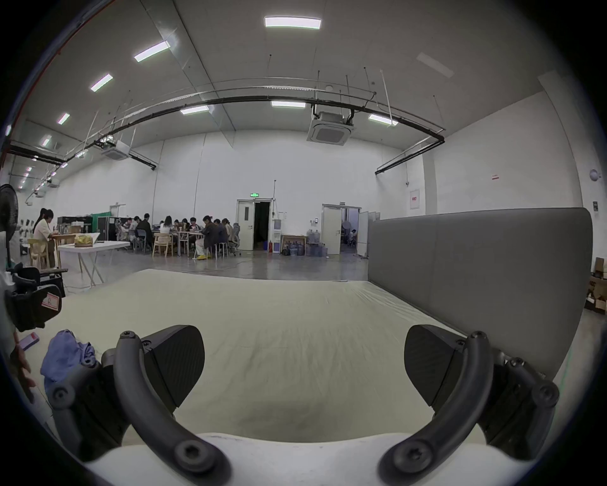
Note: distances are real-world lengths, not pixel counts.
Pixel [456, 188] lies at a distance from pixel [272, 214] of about twenty-six feet.
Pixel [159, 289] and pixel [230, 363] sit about three feet from each other.
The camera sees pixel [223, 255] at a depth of seventeen feet.
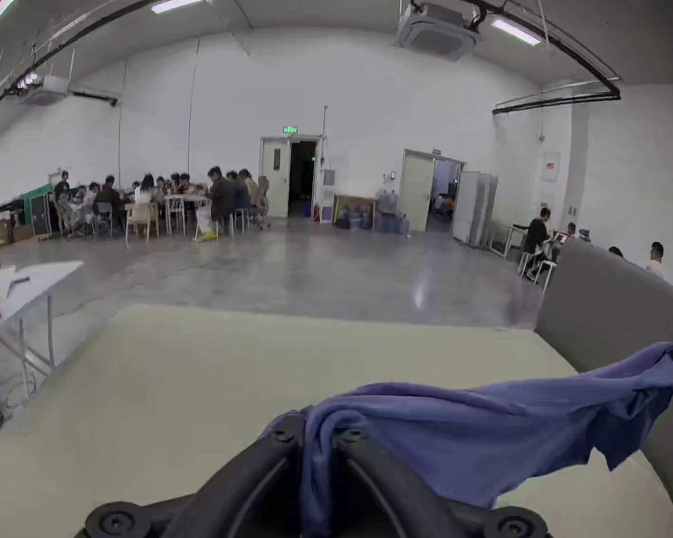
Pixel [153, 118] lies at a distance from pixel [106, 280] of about nineteen feet.
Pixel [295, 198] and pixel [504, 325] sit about twenty feet from each other.
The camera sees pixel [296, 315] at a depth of seven feet.
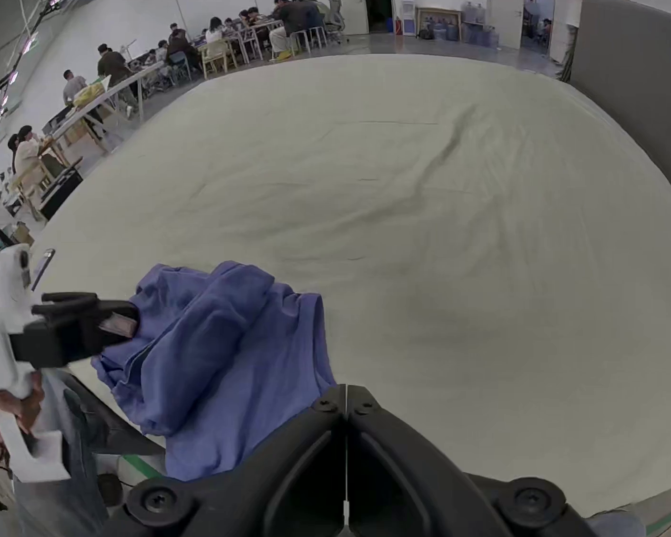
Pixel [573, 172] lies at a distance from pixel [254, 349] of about two feet.
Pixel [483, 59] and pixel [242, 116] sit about sixteen feet from each other.
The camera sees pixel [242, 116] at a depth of two feet.
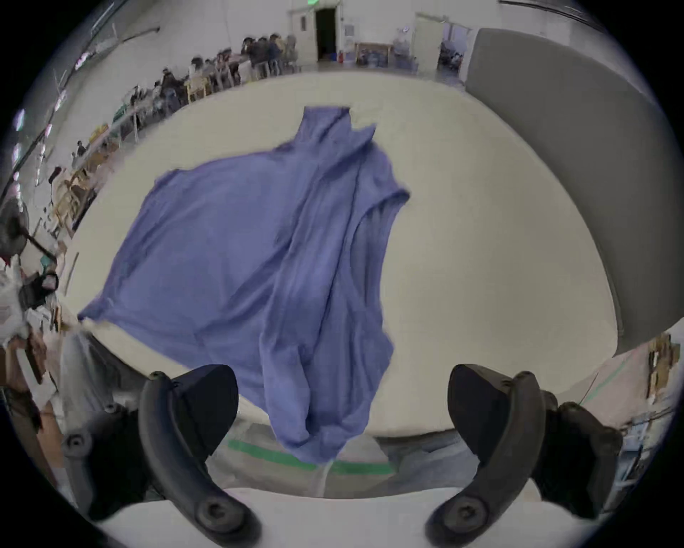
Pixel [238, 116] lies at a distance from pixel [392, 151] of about two feet.
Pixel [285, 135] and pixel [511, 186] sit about two feet from each other.
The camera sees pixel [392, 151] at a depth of one foot.
